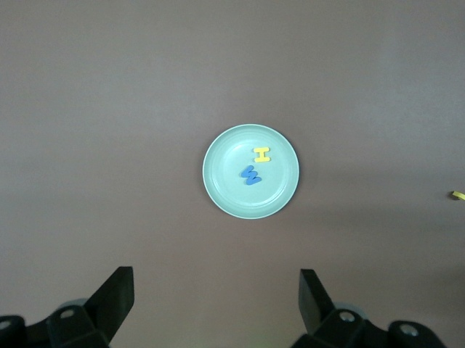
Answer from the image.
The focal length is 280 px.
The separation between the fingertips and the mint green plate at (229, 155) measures 45.0 centimetres.
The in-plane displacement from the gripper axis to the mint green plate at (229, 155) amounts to 0.1 centimetres left and 7.0 centimetres up.
